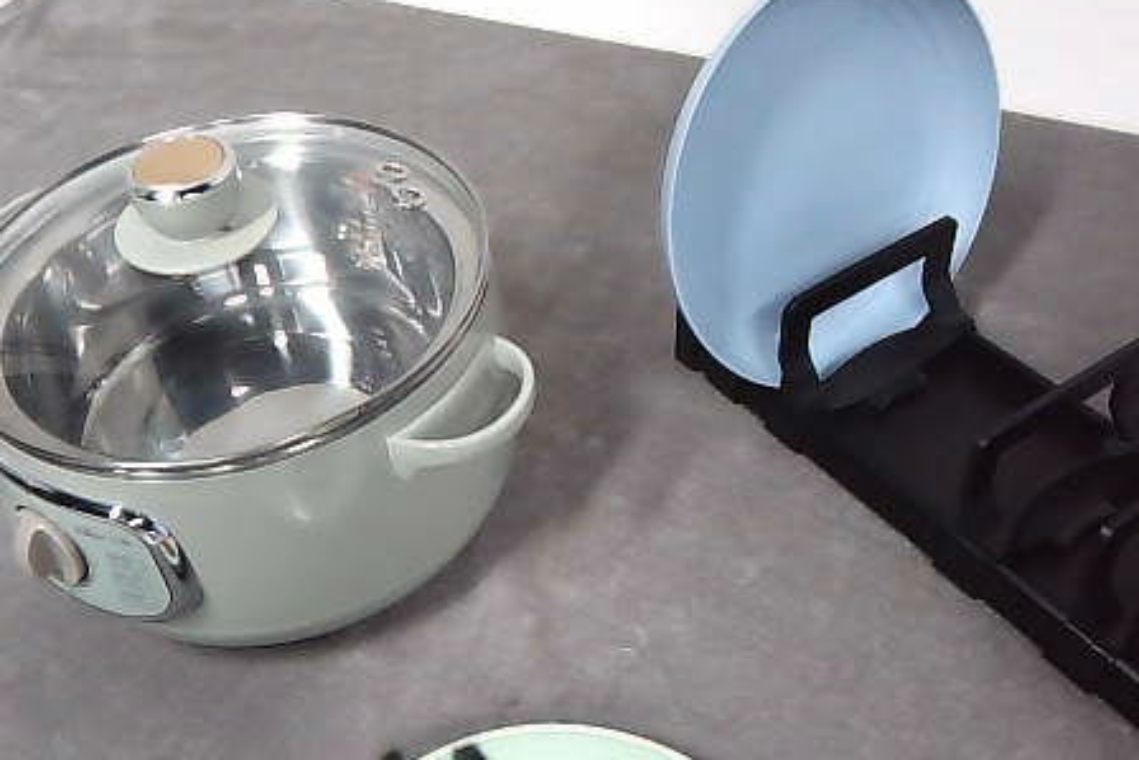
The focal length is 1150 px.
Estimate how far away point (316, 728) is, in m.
0.509
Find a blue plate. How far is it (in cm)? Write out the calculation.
Pixel: (840, 128)
Edges: (670, 256), (988, 51)
Span in pixels = √((988 − 670)² + (256 − 51)²) = 378 px
Actual span ≈ 19.0 cm
Depth = focal length × actual span / span in pixels = 1150 × 19.0 / 378 = 57.8 cm
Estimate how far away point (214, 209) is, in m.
0.465
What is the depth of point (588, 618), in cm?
53.1
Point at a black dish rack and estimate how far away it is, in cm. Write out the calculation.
Pixel: (1053, 504)
Edges: (939, 567), (1123, 344)
Span in pixels = √((1123 − 939)² + (567 − 344)²) = 289 px
Actual span ≈ 12.2 cm
Depth = focal length × actual span / span in pixels = 1150 × 12.2 / 289 = 48.5 cm
